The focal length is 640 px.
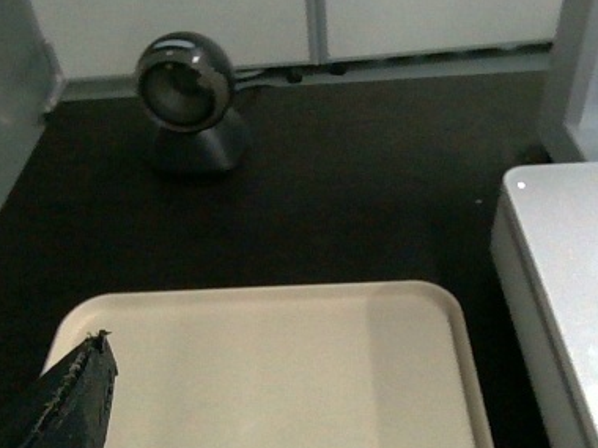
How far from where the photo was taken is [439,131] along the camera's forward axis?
0.64 metres

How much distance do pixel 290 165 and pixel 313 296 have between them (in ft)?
0.57

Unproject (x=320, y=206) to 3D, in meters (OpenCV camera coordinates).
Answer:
(0.019, -0.016, 0.574)

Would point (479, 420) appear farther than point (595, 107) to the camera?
No

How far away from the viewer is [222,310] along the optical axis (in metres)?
0.49

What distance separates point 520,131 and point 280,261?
286 mm

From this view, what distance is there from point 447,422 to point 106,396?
0.34 m

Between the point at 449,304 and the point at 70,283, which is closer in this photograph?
the point at 449,304

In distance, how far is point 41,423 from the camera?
0.259ft

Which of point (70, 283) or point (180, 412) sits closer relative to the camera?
point (180, 412)

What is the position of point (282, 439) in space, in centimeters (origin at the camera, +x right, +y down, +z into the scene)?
(-1.1, 13.9, 41.1)

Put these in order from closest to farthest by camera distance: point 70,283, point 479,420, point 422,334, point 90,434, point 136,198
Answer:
point 90,434
point 479,420
point 422,334
point 70,283
point 136,198

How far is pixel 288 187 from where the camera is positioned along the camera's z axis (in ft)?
1.96

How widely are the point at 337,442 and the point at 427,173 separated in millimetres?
283

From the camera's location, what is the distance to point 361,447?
401 mm

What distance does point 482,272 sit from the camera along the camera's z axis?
49.7 cm

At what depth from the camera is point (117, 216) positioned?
0.59 metres

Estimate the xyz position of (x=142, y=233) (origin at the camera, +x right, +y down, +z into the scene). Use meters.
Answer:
(-0.139, 0.008, 0.567)

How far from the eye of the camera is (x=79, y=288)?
0.53 m

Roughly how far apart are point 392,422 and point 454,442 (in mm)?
40

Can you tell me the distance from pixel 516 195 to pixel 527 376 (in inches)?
4.86

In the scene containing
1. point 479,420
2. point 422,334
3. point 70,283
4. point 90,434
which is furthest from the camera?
point 70,283

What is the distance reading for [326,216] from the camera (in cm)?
56.4
